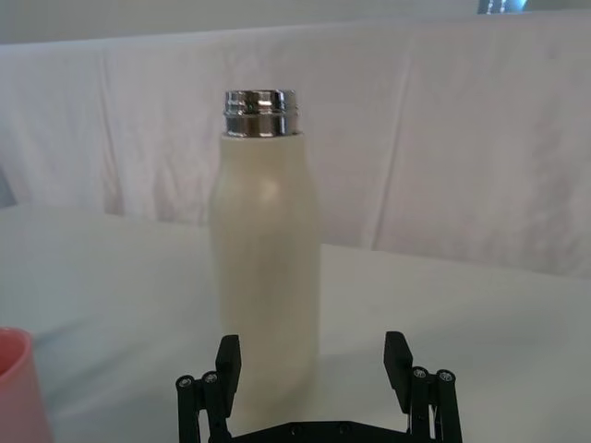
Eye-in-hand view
the point at x=173, y=218 range from camera:
71 centimeters
the point at x=82, y=331 distance to camera:
36 centimeters
viewer distance to the point at x=360, y=64:
49 centimeters
Euclidean the point at x=360, y=64–the point at x=82, y=331:
46 centimeters
camera range to the point at x=504, y=174:
48 centimeters
